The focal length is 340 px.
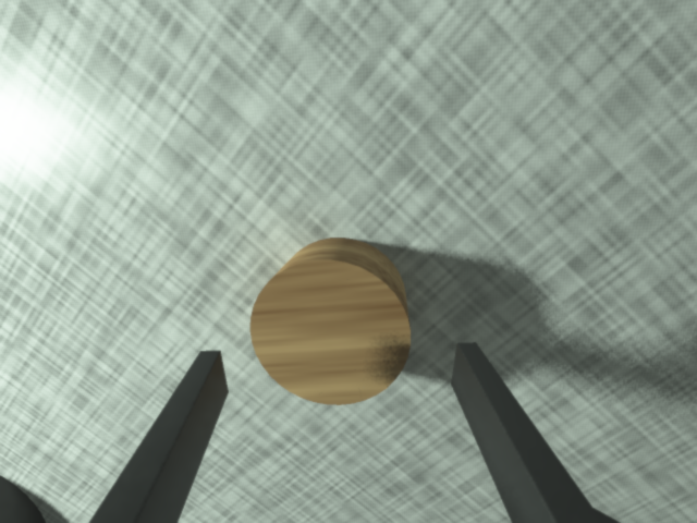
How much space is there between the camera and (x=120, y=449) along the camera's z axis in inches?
7.14

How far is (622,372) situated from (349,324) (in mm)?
116

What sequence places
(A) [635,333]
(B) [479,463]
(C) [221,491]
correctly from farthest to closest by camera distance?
(C) [221,491] → (B) [479,463] → (A) [635,333]

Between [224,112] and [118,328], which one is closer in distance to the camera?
[224,112]

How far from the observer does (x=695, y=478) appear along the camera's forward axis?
0.481ft

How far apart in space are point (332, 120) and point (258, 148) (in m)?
0.030

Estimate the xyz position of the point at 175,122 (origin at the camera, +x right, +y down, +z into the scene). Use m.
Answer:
(-0.065, -0.052, 0.126)

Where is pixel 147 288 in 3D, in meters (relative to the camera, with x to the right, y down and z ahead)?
(-0.089, 0.012, 0.149)

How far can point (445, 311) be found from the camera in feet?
0.448

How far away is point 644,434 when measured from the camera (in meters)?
0.143

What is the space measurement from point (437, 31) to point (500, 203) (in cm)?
6.1

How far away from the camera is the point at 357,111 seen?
0.388 feet

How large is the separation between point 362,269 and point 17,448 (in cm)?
23.5

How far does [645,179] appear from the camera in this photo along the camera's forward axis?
114 mm

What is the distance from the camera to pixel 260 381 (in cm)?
15.8

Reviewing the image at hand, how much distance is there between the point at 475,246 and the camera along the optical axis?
128 millimetres
